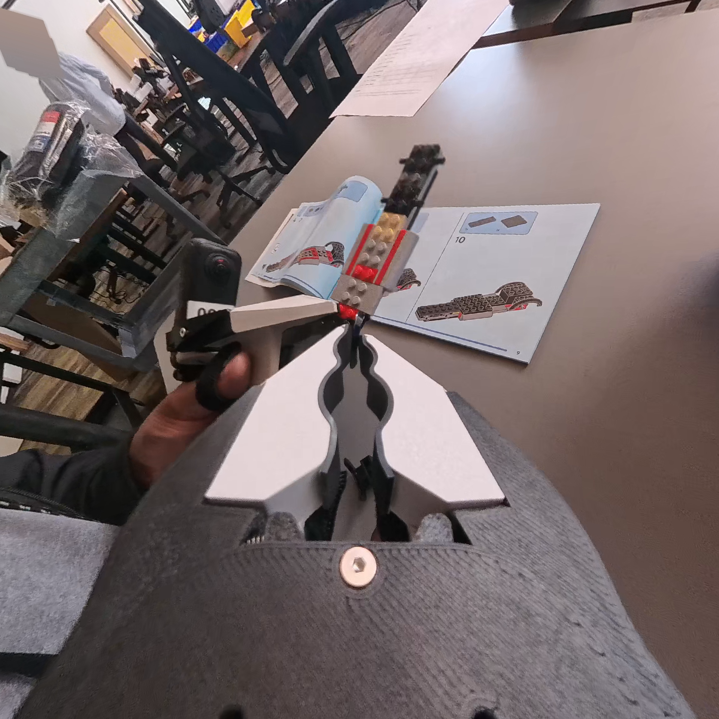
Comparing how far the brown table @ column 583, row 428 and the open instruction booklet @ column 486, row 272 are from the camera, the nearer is the brown table.
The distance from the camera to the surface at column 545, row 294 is 20.1 centimetres.
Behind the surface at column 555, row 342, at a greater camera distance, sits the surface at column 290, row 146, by 93.6 centimetres.
